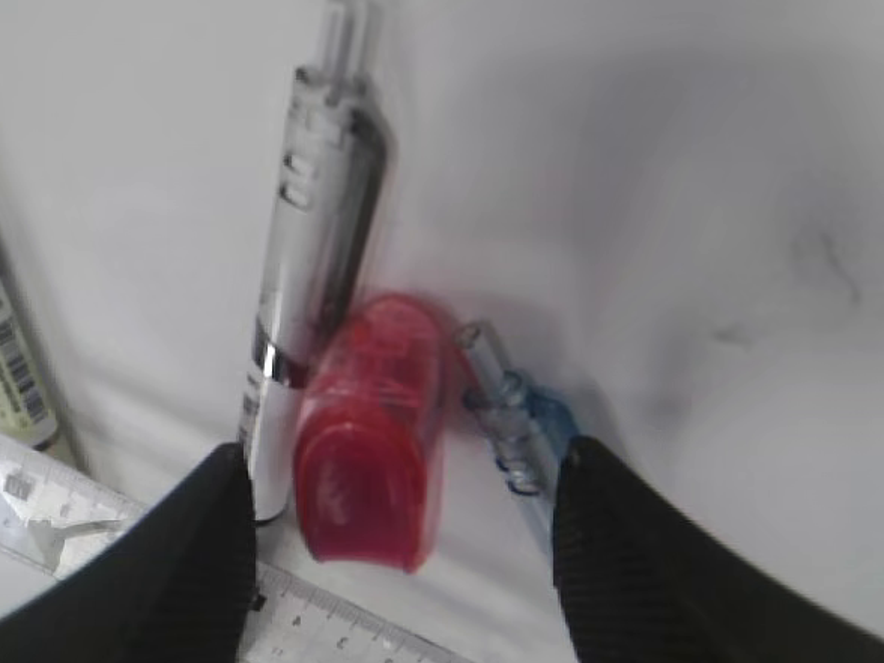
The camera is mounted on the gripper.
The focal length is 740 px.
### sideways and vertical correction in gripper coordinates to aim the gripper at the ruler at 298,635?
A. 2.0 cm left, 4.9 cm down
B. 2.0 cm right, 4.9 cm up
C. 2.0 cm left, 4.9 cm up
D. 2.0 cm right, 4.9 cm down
A

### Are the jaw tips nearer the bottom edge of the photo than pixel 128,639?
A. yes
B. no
B

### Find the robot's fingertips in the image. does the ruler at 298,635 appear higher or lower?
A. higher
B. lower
B

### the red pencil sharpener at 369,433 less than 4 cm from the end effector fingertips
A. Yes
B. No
A

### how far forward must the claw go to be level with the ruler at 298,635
0.9 cm

